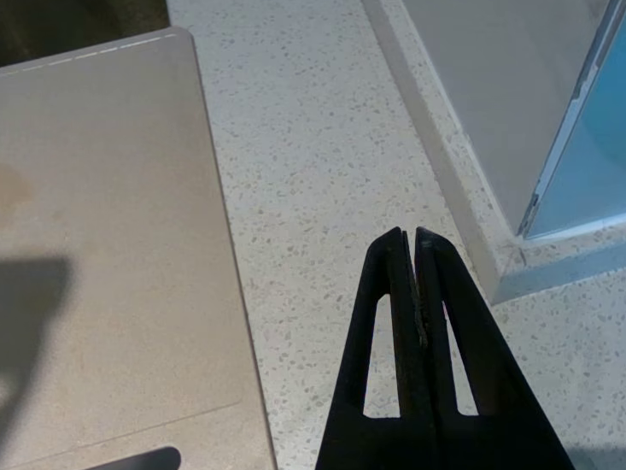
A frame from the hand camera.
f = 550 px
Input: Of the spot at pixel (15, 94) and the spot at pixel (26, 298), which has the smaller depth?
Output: The spot at pixel (26, 298).
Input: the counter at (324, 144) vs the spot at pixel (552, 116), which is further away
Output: The counter at (324, 144).
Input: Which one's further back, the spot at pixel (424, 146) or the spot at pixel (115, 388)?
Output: The spot at pixel (424, 146).
